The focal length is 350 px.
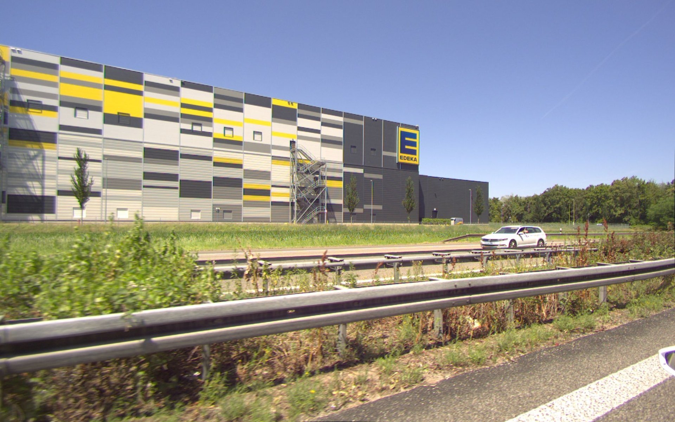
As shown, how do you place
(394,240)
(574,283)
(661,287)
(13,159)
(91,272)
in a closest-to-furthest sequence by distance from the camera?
(91,272)
(574,283)
(661,287)
(394,240)
(13,159)

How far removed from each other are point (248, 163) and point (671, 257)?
75.8 m

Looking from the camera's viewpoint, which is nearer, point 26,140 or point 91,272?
point 91,272

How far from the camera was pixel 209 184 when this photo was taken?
2857 inches

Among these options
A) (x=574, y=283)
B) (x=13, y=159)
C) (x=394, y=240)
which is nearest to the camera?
(x=574, y=283)

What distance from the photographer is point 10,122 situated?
57019 millimetres

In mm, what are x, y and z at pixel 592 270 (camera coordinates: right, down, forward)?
(3858, 840, 5279)

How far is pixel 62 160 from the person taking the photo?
6033 centimetres

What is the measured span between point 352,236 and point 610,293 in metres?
27.4

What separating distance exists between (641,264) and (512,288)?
3.74m

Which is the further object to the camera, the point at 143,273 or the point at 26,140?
the point at 26,140

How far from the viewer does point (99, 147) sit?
2482 inches

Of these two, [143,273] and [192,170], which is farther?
[192,170]

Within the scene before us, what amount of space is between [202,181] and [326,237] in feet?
164

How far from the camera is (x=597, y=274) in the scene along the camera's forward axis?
5.50 metres

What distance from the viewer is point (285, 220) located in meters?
65.5

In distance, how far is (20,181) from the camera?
57.6m

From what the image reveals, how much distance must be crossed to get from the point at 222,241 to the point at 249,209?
51736mm

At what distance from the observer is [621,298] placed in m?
6.29

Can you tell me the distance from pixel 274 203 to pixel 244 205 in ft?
22.8

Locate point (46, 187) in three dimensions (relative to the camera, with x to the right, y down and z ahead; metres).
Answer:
(-50.20, -4.28, 59.31)

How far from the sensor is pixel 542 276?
460 centimetres

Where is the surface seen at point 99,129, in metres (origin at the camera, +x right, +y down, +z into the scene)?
(-43.85, -14.66, 63.14)
